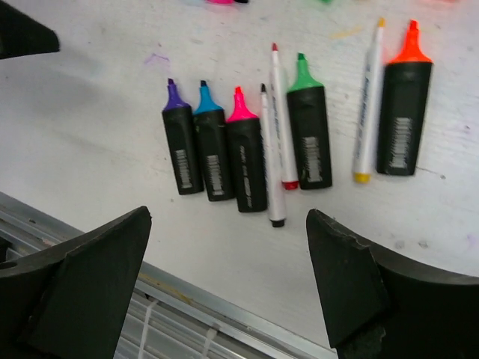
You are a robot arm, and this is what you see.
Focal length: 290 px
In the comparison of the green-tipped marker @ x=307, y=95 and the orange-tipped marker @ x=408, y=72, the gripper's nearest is the green-tipped marker.
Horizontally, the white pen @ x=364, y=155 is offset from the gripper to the right.
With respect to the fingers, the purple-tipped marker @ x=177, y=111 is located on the left.
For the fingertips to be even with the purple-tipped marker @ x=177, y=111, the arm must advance 116 mm.
